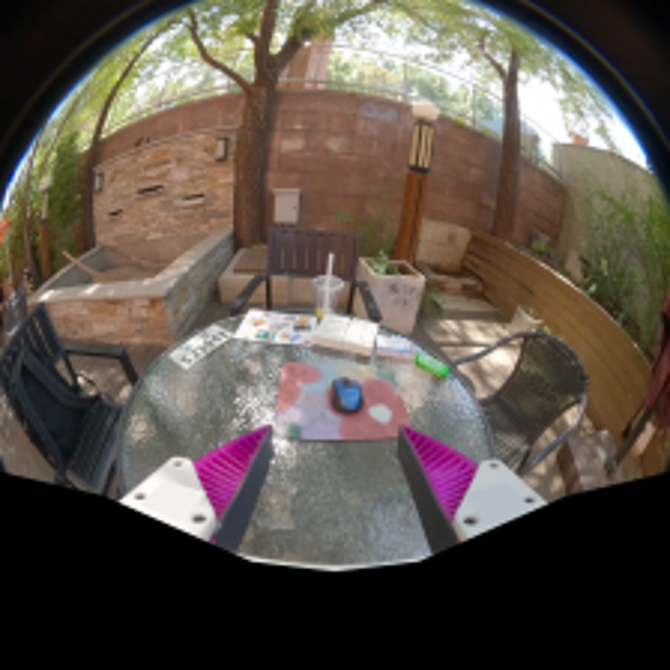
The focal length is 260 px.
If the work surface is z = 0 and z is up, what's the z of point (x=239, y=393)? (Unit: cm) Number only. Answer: 0.0
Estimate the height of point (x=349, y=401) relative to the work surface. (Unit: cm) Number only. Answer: 2.6
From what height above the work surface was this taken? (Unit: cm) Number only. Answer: 39.2
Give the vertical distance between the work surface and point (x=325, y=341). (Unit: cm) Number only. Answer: 1.8
